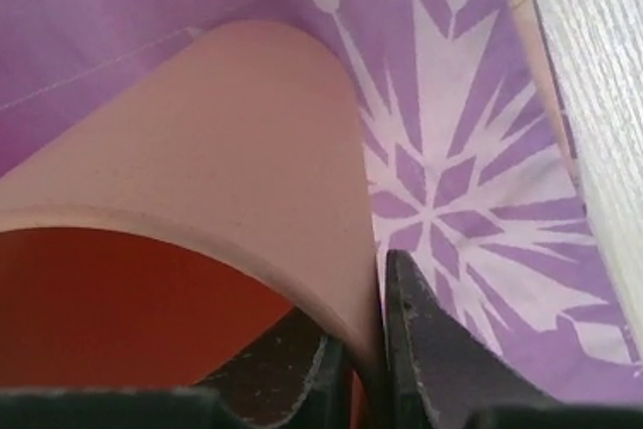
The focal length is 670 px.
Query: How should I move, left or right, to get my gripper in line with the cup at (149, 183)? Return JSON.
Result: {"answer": "left"}
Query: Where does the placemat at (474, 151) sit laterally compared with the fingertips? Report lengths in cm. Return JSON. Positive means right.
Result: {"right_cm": 3.2}
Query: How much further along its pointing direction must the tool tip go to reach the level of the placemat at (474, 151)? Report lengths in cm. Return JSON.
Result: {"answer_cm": 6.7}
